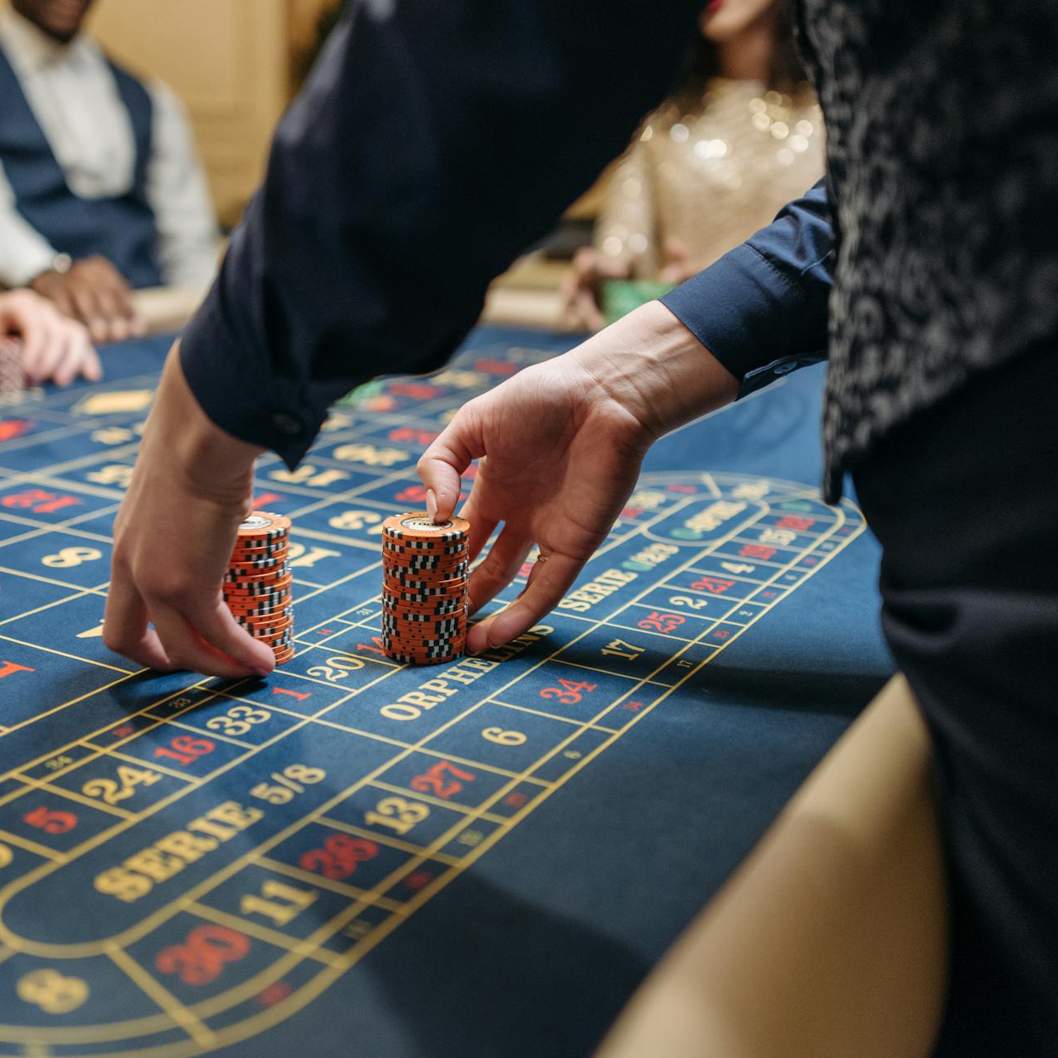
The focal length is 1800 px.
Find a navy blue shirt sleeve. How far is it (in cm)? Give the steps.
Position in the image: (766, 296)
Edge pixels: (722, 365), (824, 182)
Size in the image = sqrt((824 - 722)^2 + (365 - 182)^2) = 210 px
Actual size: about 10.0 cm
Distance from the camera = focal length * actual size / size in the image = 1800 * 10.0 / 210 = 85.7 cm
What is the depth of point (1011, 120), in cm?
56.7
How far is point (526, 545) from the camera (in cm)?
87.1
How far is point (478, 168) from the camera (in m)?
0.587
